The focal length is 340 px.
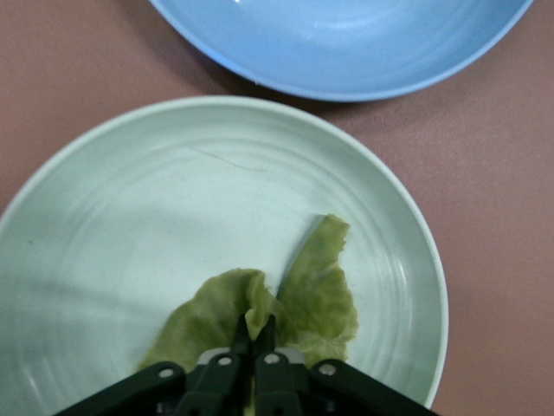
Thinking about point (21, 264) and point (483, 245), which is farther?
point (483, 245)

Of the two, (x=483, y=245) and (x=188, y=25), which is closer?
(x=188, y=25)

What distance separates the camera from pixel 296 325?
0.550 ft

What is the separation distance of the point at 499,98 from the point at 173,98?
172mm

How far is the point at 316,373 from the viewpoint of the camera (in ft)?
0.352

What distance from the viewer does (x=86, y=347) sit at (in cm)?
16.1

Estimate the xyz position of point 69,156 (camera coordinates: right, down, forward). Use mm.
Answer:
(-90, -23, 142)

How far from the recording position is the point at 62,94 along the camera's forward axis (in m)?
0.158

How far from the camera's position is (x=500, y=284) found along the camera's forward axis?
189 mm

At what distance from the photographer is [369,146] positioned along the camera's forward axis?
0.573 ft

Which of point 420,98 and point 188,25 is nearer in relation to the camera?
point 188,25

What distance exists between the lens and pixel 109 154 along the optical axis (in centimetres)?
15.0

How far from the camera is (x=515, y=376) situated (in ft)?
0.638

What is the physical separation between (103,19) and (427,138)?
0.563 ft

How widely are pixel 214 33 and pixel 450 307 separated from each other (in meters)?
0.189

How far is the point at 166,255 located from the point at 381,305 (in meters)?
0.114

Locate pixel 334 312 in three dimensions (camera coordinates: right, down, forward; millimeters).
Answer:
(28, 51, 167)

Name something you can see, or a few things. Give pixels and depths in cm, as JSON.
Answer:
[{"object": "limp lettuce", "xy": [293, 299], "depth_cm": 16.9}]
